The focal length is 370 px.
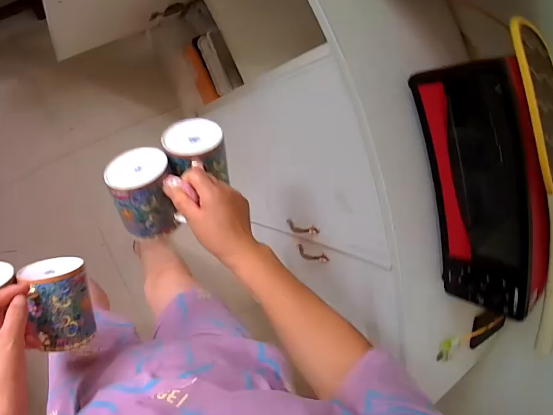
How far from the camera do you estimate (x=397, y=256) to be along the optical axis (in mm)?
582

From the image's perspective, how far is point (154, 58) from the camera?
116.0cm

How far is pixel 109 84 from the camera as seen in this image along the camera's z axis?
109.6cm

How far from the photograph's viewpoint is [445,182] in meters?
0.550

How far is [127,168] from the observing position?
466mm

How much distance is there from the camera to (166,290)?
722 millimetres
